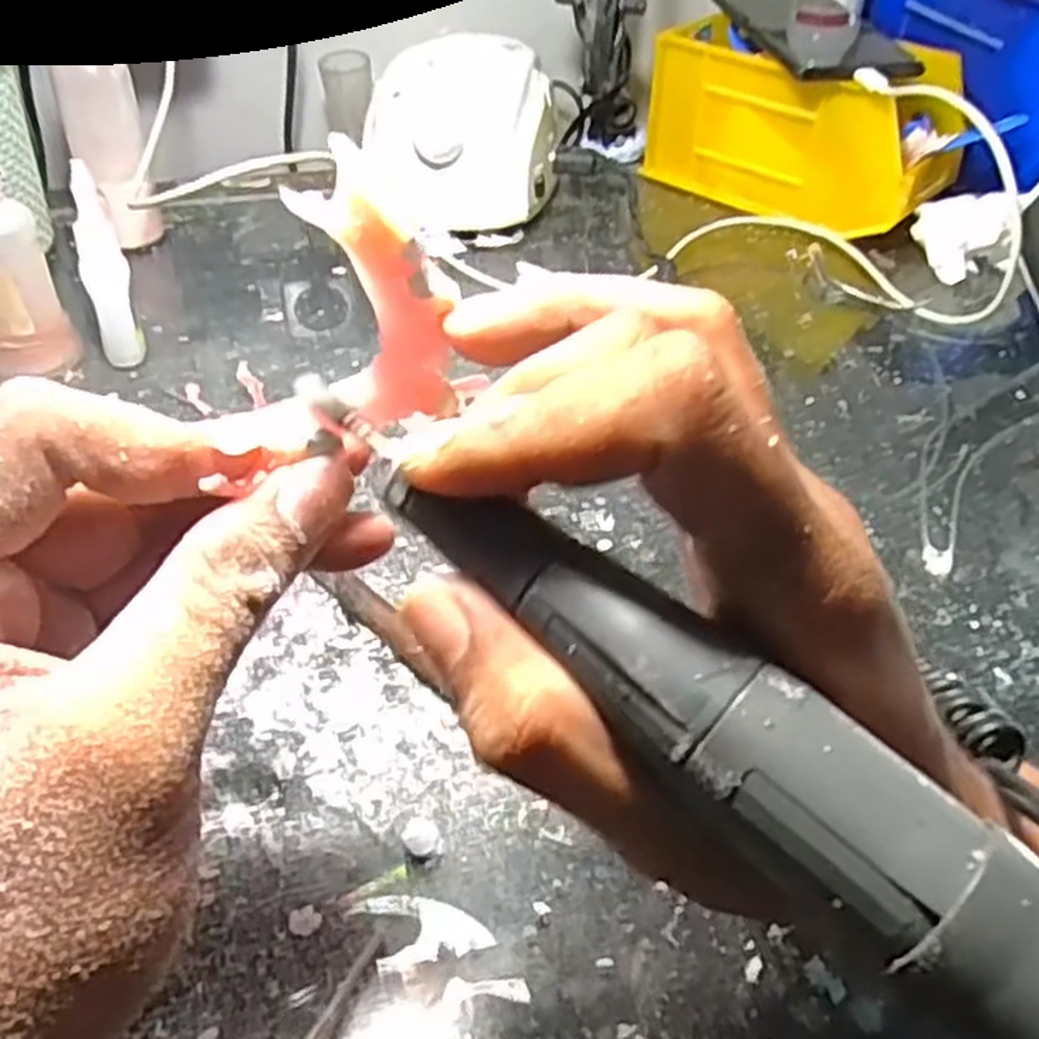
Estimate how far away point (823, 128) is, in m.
0.537
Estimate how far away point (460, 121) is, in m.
0.514
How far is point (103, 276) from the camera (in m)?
0.404
